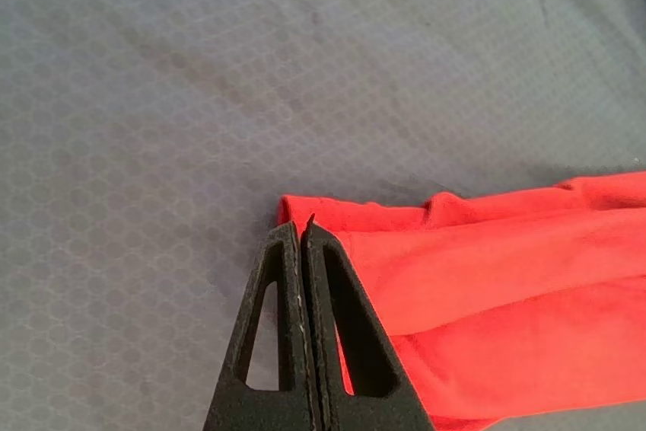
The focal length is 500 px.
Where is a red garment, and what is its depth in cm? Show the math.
Position in the image: (553, 291)
Edge pixels: (508, 193), (523, 415)
Size in pixels = sqrt((523 - 508)^2 + (415 - 193)^2) = 223 px
Physical size: about 12.1 cm
Distance from the camera = focal length * physical size / size in pixels = 500 * 12.1 / 223 = 27.1 cm
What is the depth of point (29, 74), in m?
0.18
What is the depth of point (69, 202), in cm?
18.4
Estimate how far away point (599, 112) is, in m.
0.33
